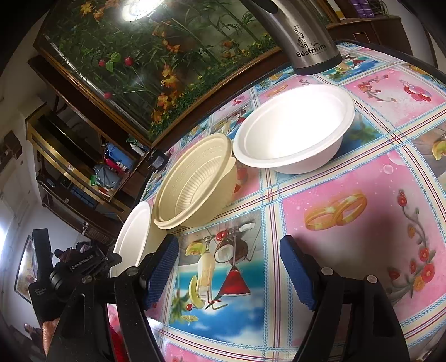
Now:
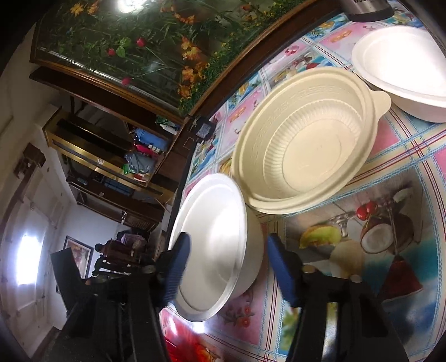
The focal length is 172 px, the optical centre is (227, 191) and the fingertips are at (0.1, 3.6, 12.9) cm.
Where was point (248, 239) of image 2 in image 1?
[146, 247]
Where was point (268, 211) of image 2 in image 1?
[161, 227]
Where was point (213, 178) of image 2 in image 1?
[144, 204]
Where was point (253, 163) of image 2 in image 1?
[170, 198]
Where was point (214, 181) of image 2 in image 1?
[144, 206]
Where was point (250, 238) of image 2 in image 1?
[148, 246]
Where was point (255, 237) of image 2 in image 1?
[153, 246]
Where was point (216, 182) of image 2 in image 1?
[144, 207]
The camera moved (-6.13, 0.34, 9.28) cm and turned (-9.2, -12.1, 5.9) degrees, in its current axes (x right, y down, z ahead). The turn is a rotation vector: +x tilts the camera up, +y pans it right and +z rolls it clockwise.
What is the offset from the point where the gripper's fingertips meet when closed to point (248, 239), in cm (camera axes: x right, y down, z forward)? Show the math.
Same point in image 1: (146, 247)
Lens distortion: too large to triangulate
Depth ~ 10.9 cm
Right of the camera = (x - centre x) * depth / focal length = (248 - 227) * 10.9 / 172 = 1.3 cm
Down from the camera = (y - centre y) * depth / focal length = (239 - 191) * 10.9 / 172 = 3.0 cm
From the fingertips = (right, down, depth) - fingertips = (1.3, 3.0, 10.9) - (0.1, 3.6, 12.9) = (1.2, -0.6, -2.0) cm
Between the fingers? maybe
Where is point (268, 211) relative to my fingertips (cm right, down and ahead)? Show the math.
Same point in image 1: (161, 227)
Lens distortion: too large to triangulate
Depth ~ 11.2 cm
Right of the camera = (x - centre x) * depth / focal length = (268 - 227) * 11.2 / 172 = 2.7 cm
Down from the camera = (y - centre y) * depth / focal length = (211 - 191) * 11.2 / 172 = 1.3 cm
From the fingertips = (right, down, depth) - fingertips = (2.7, 1.3, 11.2) - (0.1, 3.6, 12.9) = (2.6, -2.3, -1.7) cm
Between the fingers? no
